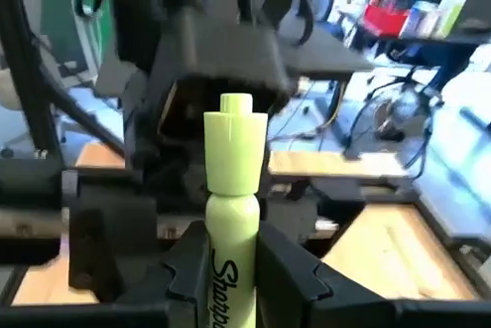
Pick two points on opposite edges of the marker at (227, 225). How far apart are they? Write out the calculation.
Physical size ≈ 1.6 cm
Edge pixels: (205, 225), (259, 225)
Size in pixels = 259 - 205 = 54 px
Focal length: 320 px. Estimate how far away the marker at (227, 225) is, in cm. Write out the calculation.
Depth = focal length * physical size / size in pixels = 320 * 1.6 / 54 = 9.5 cm
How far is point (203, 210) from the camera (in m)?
0.147
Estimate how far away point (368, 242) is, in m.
0.593
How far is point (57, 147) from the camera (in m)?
0.569
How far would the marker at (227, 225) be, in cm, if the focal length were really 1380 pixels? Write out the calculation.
Depth = focal length * physical size / size in pixels = 1380 * 1.6 / 54 = 40.9 cm
